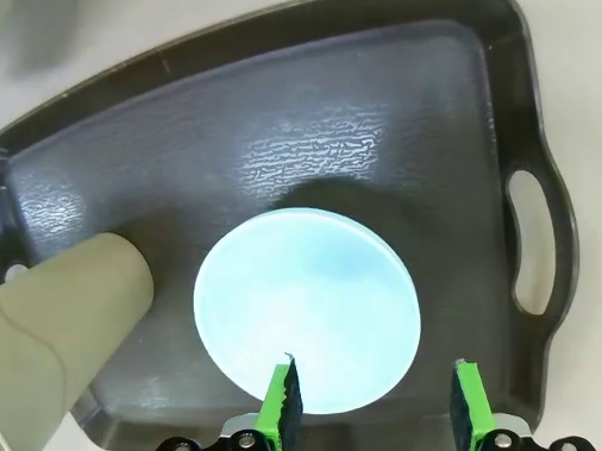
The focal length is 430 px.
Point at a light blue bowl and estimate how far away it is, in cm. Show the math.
Pixel: (306, 309)
Edges: (196, 276), (418, 341)
Apparent size = sqrt((418 - 196)^2 + (341 - 276)^2) = 231 px
Physical size ≈ 11.2 cm
Depth = focal length * physical size / apparent size = 430 * 11.2 / 231 = 20.8 cm
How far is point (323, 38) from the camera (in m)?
0.202
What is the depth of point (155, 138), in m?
0.232
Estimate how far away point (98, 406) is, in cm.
33.4
